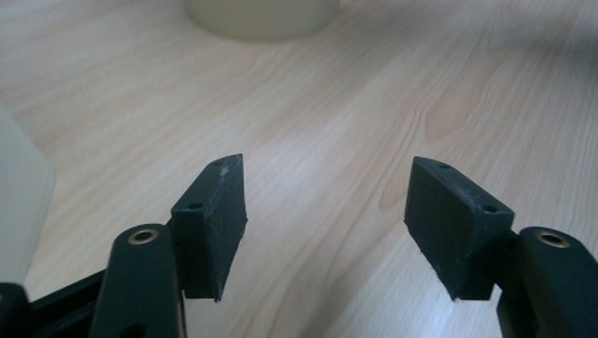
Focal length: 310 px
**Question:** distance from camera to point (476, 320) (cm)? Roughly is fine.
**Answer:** 12 cm.

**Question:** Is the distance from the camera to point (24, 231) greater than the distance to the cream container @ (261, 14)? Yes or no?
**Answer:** No.

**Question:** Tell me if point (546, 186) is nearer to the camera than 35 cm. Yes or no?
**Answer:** Yes.

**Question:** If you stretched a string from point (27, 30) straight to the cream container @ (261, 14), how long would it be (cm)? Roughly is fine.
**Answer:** 18 cm.

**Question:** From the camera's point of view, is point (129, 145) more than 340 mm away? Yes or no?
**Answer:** No.

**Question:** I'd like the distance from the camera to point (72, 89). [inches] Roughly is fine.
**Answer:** 8 in.

